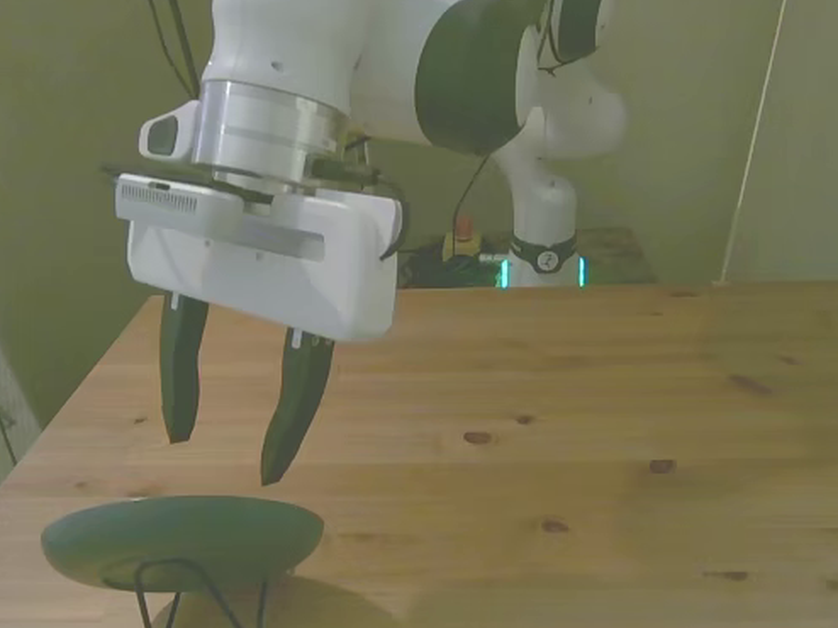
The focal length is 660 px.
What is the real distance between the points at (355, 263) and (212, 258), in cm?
10.9
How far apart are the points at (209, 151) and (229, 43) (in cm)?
5.9
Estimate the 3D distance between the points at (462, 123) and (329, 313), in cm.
15.2
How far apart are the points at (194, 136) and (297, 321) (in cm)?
12.0
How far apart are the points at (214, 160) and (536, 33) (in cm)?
25.2
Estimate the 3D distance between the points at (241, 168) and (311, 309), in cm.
8.5
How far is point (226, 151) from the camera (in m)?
0.35
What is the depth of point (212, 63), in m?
0.36
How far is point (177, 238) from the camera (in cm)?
41.3
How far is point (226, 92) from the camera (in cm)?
35.1
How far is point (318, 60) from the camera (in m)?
0.36
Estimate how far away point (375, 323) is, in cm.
35.9
